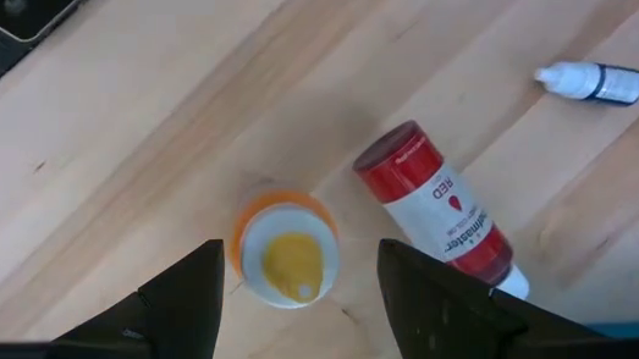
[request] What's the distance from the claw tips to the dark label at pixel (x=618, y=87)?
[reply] about 18.7 cm
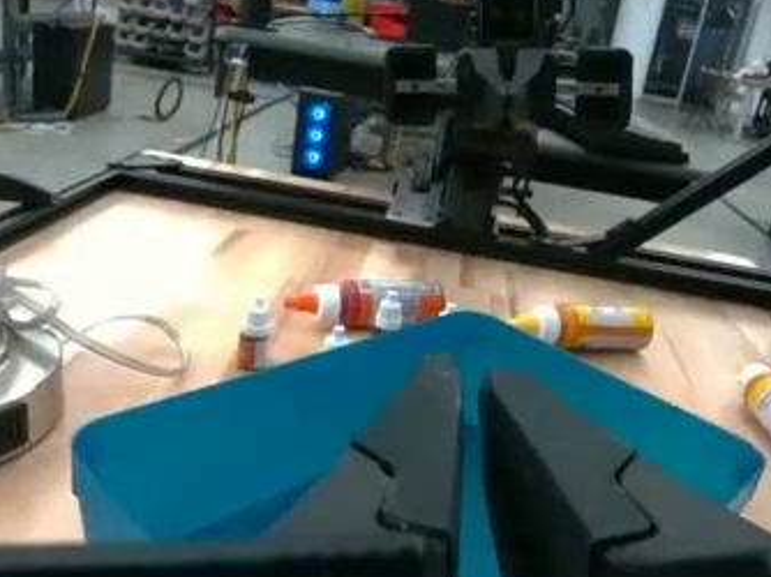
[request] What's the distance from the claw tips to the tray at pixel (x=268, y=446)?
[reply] about 25.7 cm
